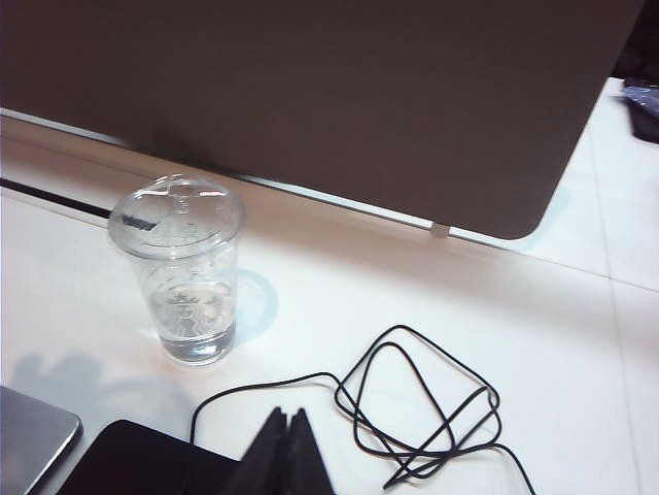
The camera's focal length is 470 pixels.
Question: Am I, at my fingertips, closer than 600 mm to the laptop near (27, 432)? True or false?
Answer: true

